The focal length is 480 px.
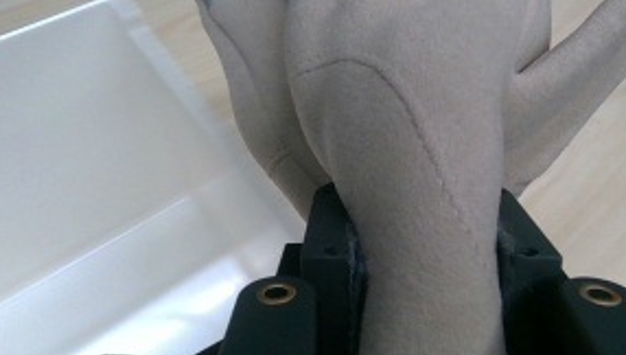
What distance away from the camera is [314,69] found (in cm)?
9.9

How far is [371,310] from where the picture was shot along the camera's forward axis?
79mm

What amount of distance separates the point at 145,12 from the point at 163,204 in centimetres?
17.4

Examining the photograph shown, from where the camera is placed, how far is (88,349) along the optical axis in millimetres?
264

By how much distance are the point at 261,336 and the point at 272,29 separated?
8.8 centimetres

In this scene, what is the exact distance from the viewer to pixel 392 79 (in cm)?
8.7

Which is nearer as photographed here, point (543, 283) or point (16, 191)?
point (543, 283)

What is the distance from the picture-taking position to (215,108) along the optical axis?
347 mm

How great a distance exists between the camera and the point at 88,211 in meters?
0.275

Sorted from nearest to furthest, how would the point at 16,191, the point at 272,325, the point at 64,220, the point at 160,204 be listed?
the point at 272,325
the point at 16,191
the point at 64,220
the point at 160,204

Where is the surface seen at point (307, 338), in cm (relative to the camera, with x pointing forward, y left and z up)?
(6.2, 0.1, -2.1)

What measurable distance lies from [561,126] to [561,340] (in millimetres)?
71

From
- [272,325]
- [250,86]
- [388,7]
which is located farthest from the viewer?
[250,86]

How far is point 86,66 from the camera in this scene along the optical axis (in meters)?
0.219

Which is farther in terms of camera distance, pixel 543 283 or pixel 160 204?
pixel 160 204

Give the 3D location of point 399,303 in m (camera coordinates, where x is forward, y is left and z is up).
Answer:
(0.077, -0.014, -0.021)

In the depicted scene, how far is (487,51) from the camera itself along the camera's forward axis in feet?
0.301

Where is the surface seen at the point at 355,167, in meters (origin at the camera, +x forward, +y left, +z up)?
(0.089, -0.008, 0.002)

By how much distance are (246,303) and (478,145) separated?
0.161 feet

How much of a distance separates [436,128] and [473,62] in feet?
0.057

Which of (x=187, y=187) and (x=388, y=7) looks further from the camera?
(x=187, y=187)

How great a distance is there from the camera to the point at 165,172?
287mm

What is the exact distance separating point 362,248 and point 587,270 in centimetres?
27.0
